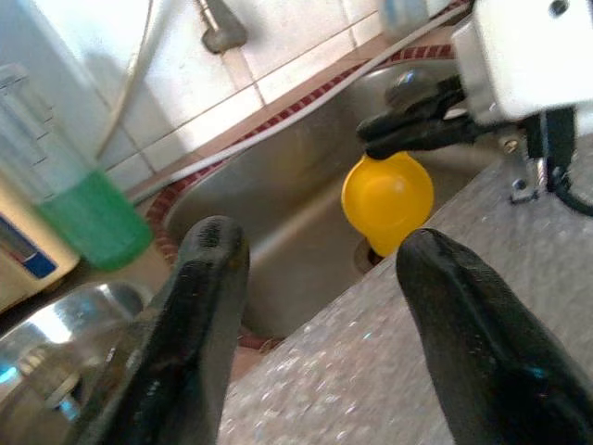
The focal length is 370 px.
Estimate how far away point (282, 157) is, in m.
0.50
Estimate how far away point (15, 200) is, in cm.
28.6
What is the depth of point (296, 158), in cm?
51.1
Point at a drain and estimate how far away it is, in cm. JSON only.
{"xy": [367, 259], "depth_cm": 45.3}
